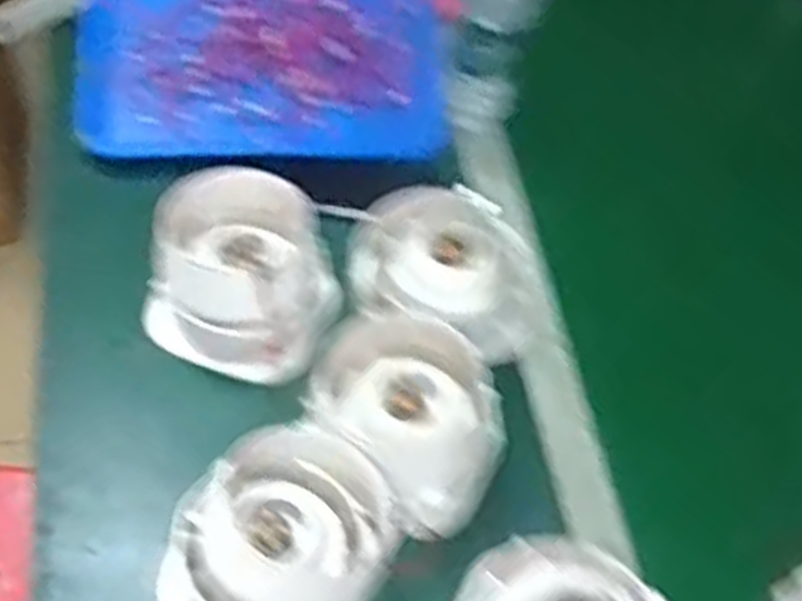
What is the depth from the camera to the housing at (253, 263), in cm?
85.0
